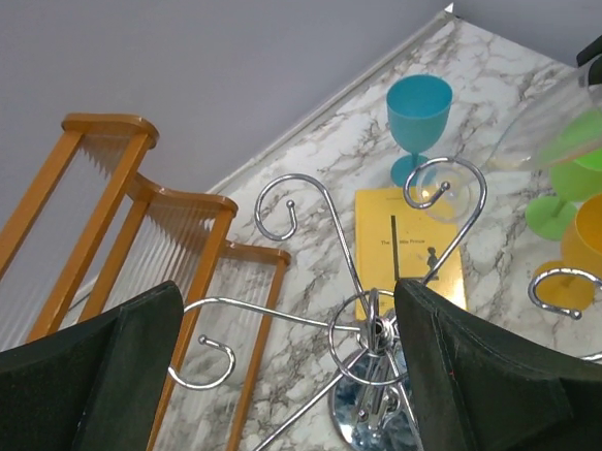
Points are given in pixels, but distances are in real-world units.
Operator: Compute the norm of the vector from pixel (x=520, y=69) to pixel (x=432, y=37).
Robot: 189 millimetres
Operator: Now find how far pixel (x=481, y=399) is from pixel (x=219, y=230).
Robot: 438 millimetres
Operator: Calculate the distance from pixel (x=386, y=234) to pixel (x=7, y=383).
Robot: 572 millimetres
Operator: What's the distance from my viewpoint to pixel (x=520, y=69)?
Robot: 739 millimetres
Operator: Next: pixel (x=386, y=234) or pixel (x=219, y=230), which is closer to the camera?
Robot: pixel (x=219, y=230)
